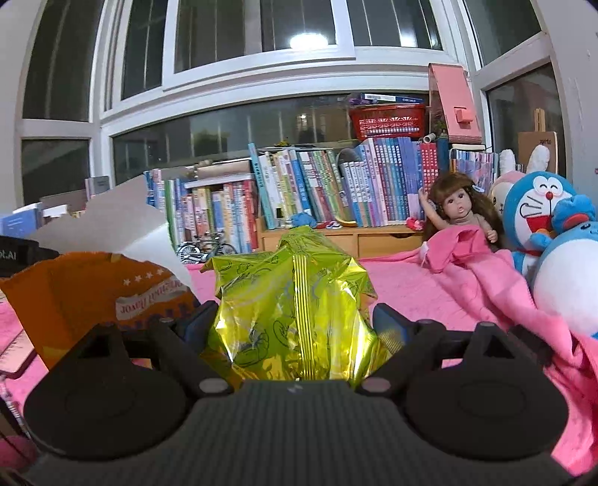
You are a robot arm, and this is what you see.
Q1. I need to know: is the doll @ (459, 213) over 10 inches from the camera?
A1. Yep

